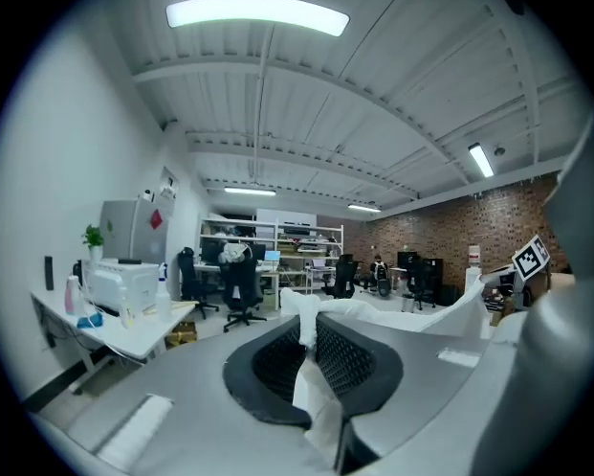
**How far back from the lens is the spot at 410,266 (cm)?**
~247.1 cm.

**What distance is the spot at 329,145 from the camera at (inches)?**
~80.9 in.

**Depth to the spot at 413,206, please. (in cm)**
~330.4 cm.

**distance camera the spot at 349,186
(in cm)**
~342.2 cm.

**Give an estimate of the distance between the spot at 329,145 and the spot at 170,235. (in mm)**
~2841 mm.

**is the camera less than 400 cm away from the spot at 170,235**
Yep.

